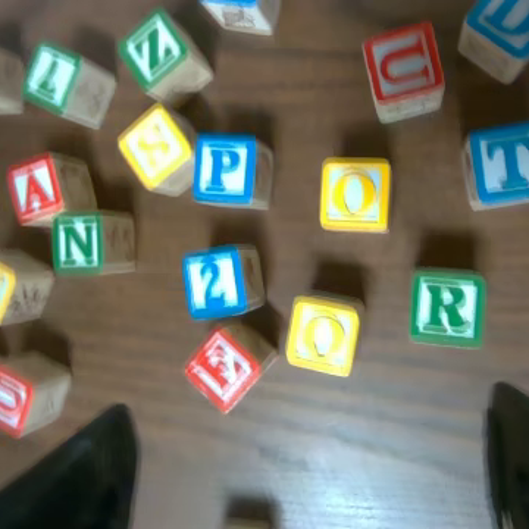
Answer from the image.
Q1. If you tore the picture into two strips with a vertical tear separating the wooden block at (401,56) from the blue-lettered block at (510,160), which strip would the wooden block at (401,56) be on, the right or left strip?
A1. left

Q2. To put a marker next to the blue-lettered block at (510,160) on the side nearest the wooden block at (401,56), should it go on the left or right of the blue-lettered block at (510,160) in the photo?
A2. left

